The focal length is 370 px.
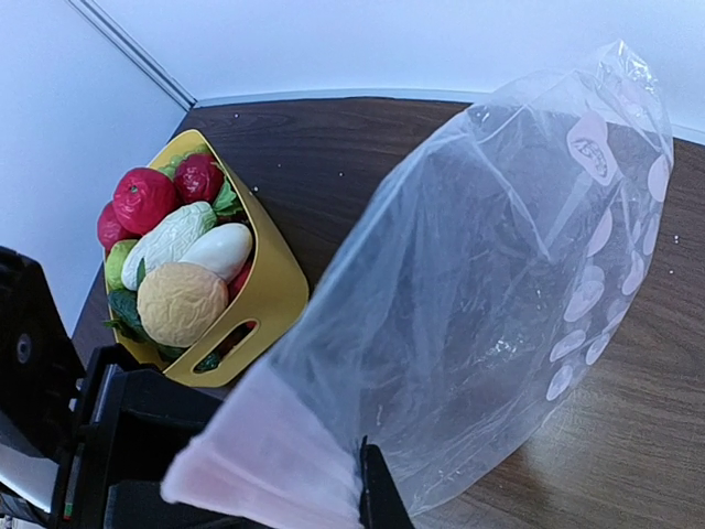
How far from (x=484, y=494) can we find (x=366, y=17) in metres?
0.53

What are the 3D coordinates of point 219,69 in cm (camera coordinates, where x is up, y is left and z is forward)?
(36.9, 26.5, 62.0)

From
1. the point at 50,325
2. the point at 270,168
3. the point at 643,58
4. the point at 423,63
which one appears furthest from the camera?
the point at 270,168

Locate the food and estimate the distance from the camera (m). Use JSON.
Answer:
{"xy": [181, 303], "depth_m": 0.271}

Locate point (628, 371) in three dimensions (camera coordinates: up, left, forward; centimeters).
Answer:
(-9.2, -22.8, 24.8)

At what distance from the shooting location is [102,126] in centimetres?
62.1

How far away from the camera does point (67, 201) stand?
59.1 centimetres

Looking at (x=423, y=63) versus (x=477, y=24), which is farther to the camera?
(x=423, y=63)

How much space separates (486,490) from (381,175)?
349mm

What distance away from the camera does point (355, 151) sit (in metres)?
0.47

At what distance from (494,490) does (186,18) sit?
2.523 ft

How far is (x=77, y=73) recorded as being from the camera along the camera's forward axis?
53.9 cm

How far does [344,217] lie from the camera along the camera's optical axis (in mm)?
431

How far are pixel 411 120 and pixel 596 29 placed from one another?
254 millimetres

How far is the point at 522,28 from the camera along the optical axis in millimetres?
317

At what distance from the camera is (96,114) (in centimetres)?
60.1

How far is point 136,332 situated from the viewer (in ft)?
1.19

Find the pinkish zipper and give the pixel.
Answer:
(264, 459)

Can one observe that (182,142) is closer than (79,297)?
Yes

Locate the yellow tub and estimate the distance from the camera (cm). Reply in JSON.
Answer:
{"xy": [269, 287], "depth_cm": 32.2}
